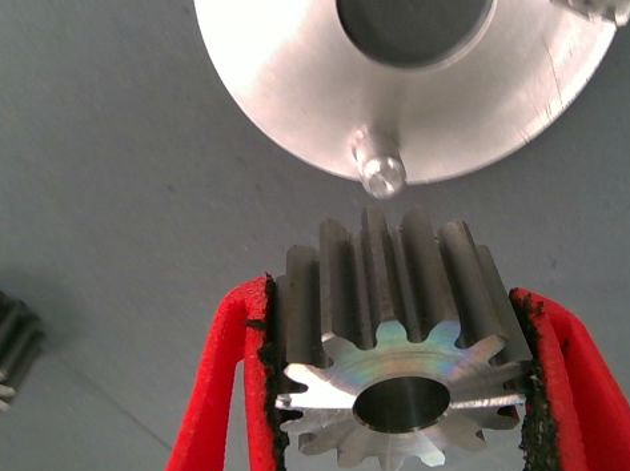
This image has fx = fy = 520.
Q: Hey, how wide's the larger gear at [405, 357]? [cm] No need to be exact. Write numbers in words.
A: Four centimetres
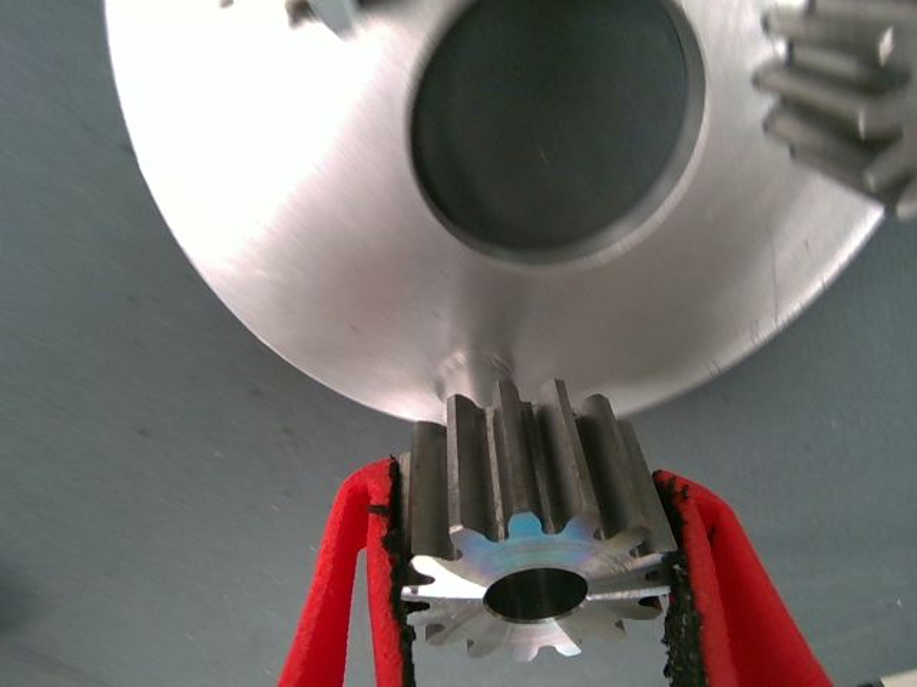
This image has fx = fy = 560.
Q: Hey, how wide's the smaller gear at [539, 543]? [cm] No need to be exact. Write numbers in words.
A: Four centimetres
